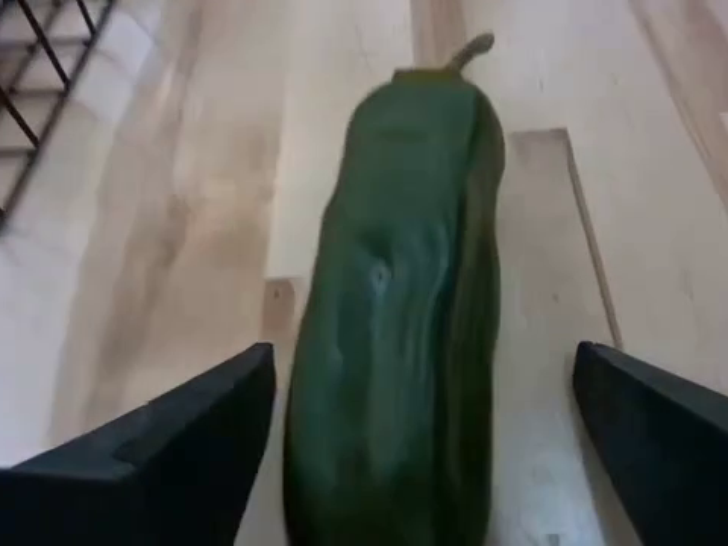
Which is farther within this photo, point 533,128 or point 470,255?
point 533,128

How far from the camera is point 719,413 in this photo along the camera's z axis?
0.069 m

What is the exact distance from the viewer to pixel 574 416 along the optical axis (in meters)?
0.105

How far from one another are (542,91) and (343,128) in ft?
0.208

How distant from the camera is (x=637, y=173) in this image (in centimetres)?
13.2

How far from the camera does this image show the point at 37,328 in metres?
0.139

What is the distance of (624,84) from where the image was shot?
5.82 inches

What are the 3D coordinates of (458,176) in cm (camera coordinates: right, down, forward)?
(1.9, -2.0, 10.0)

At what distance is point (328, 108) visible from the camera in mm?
162

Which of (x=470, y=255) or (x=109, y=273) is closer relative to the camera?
(x=470, y=255)

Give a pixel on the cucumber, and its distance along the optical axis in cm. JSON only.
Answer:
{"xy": [395, 304], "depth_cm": 8.8}

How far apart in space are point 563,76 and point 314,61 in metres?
0.084

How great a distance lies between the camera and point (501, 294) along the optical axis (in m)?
0.121

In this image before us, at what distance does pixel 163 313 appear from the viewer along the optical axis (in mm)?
134

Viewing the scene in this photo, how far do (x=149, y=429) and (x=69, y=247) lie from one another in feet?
0.348

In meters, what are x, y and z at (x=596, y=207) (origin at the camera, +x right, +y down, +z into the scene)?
(0.062, -0.018, 0.129)

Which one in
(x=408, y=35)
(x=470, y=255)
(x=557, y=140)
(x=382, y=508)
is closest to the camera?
(x=382, y=508)

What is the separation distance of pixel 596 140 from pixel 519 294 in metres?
0.056
